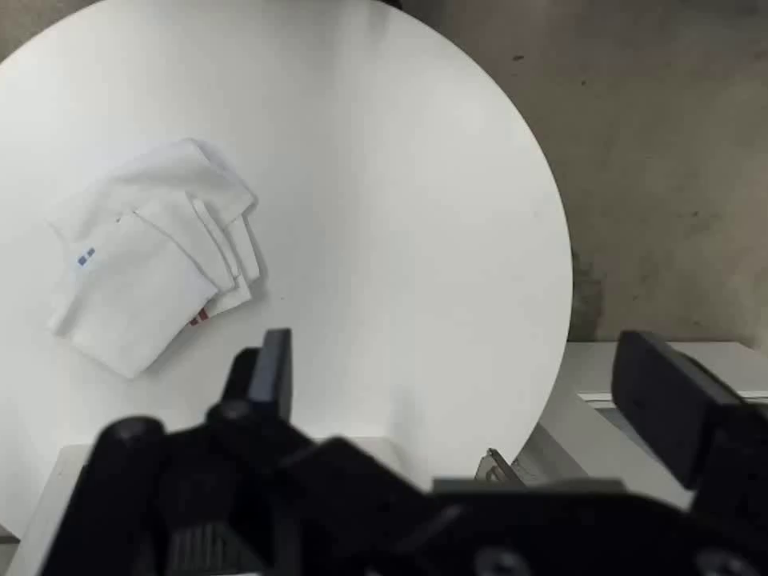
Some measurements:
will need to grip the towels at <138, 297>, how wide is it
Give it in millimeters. about 197 mm
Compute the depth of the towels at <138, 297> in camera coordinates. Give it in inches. about 27.8 in
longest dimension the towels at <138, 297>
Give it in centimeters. about 29.1 cm
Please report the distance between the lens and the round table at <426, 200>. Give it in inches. about 30.0 in
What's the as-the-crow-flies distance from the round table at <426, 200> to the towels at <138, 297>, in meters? about 0.380 m
